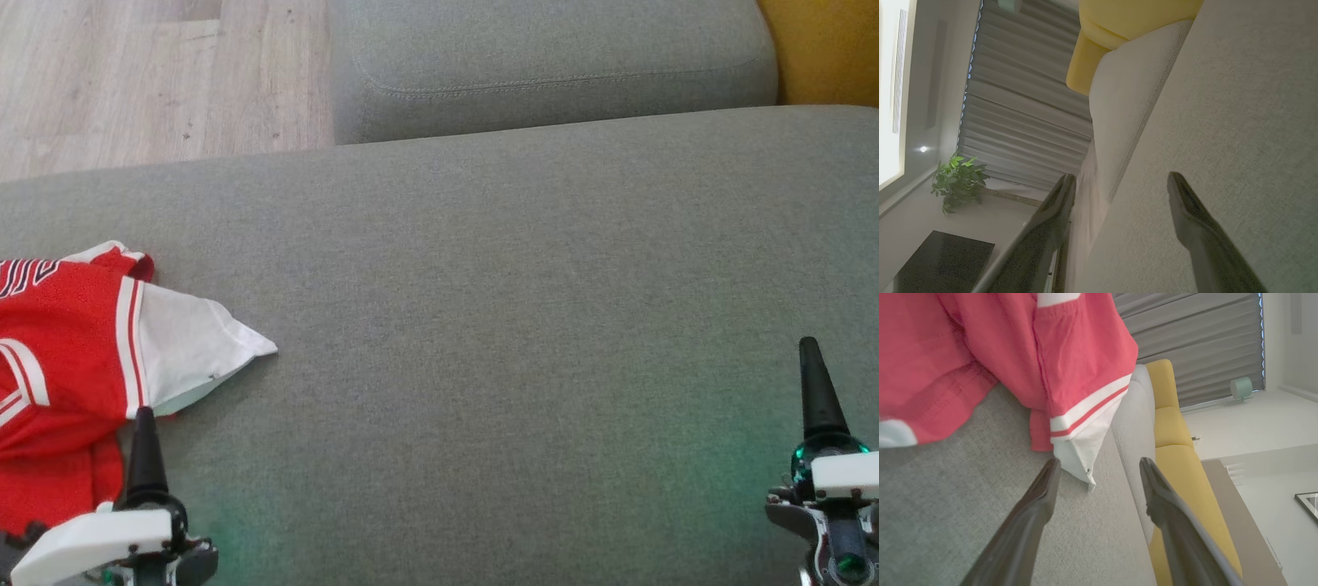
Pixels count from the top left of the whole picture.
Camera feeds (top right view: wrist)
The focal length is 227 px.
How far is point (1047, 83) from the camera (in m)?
3.515
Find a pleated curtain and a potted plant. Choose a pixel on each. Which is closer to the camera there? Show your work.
Pleated curtain: pixel (1016, 106), depth ≈ 358.4 cm
Potted plant: pixel (957, 180), depth ≈ 301.8 cm
Depths: 301.8 < 358.4
Closer: potted plant
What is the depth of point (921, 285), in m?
2.051
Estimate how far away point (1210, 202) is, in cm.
19.6
